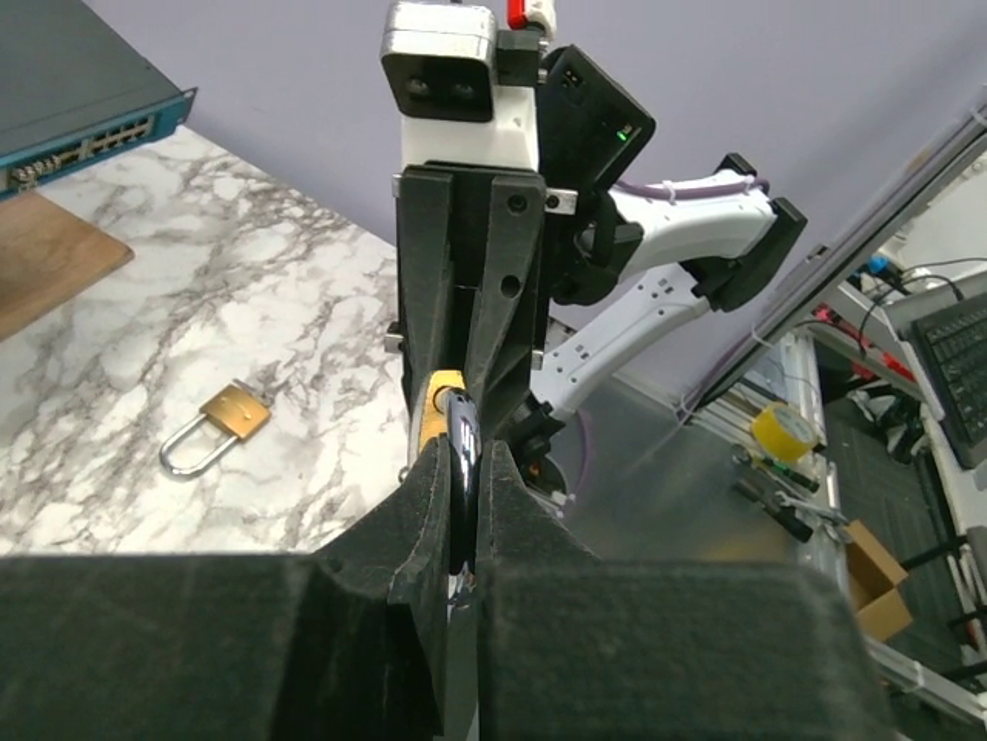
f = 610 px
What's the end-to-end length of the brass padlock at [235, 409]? 11.6 centimeters
